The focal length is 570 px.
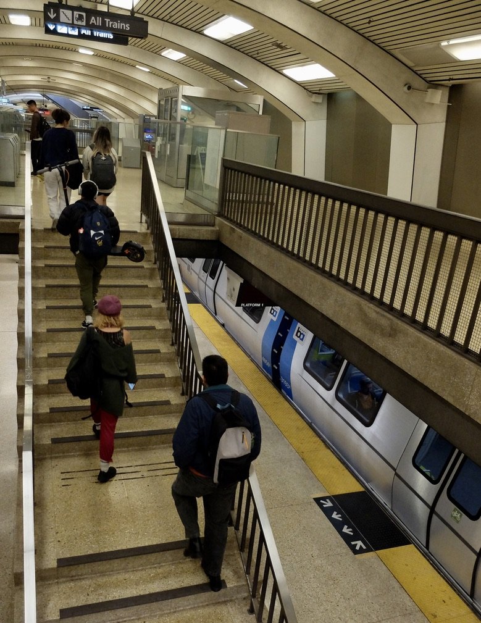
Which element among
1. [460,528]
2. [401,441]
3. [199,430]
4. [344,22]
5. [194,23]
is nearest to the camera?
[199,430]

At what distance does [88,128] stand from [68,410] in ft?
36.1

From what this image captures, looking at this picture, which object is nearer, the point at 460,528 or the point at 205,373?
the point at 205,373

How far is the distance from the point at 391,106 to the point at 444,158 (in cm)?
146

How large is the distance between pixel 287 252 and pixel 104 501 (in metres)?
3.64

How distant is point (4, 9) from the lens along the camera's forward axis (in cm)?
1530

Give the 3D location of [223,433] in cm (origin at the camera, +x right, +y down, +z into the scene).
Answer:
(-10, 75, 346)

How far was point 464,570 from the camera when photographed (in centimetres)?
565

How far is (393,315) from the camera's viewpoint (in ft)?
16.0

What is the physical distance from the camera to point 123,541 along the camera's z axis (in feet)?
13.8

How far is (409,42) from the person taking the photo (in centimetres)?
993

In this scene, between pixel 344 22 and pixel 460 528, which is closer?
pixel 460 528

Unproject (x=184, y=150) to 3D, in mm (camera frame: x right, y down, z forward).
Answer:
(-976, -2800, 9844)

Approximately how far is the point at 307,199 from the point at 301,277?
899mm

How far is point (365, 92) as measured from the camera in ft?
37.0

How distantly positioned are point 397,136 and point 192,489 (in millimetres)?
9700

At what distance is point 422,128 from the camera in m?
11.4

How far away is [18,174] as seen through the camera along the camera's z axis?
869 cm

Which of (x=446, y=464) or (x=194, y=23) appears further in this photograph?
(x=194, y=23)

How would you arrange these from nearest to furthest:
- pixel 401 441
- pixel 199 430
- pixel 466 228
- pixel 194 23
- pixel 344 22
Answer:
pixel 199 430
pixel 466 228
pixel 401 441
pixel 344 22
pixel 194 23

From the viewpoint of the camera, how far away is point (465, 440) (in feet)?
13.2

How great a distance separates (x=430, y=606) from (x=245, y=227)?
16.8 feet

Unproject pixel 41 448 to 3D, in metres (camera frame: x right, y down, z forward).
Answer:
(-1.73, 1.19, 4.94)
